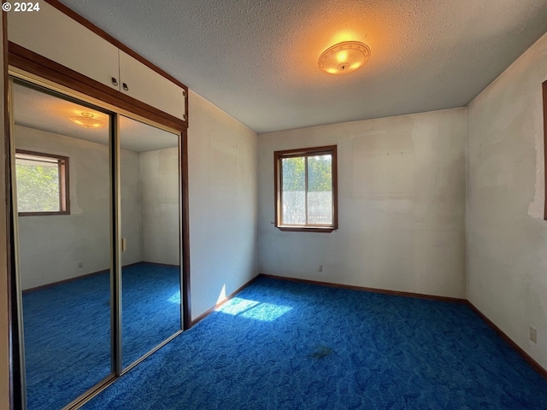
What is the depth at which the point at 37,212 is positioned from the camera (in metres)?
1.42

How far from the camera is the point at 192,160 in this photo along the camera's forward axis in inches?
101

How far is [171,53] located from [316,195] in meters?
2.69

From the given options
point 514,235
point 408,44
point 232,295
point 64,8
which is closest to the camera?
point 64,8

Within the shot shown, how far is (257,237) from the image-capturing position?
13.5 ft

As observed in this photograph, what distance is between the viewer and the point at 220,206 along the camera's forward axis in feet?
10.1

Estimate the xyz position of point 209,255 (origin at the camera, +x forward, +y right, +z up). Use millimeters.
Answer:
(2840, -804, -642)

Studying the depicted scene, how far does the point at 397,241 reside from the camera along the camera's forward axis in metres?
3.30

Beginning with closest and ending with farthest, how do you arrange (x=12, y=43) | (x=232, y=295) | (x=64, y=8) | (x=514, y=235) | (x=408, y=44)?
1. (x=12, y=43)
2. (x=64, y=8)
3. (x=408, y=44)
4. (x=514, y=235)
5. (x=232, y=295)

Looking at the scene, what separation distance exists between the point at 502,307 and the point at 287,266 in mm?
2651

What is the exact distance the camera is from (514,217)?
6.81 feet

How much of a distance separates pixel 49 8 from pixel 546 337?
13.5ft

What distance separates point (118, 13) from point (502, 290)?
4013 mm

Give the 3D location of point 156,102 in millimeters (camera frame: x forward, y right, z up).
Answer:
(2072, -1074, 941)

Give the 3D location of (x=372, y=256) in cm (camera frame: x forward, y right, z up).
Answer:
(342, 150, -79)

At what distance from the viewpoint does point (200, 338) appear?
2.32 meters

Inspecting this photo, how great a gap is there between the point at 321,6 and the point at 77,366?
310 centimetres

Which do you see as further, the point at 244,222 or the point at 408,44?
the point at 244,222

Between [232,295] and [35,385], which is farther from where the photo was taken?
[232,295]

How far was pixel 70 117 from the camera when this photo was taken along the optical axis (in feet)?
5.12

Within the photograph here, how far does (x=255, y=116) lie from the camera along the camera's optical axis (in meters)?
3.29

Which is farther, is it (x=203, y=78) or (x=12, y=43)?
(x=203, y=78)

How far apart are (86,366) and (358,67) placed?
325 centimetres
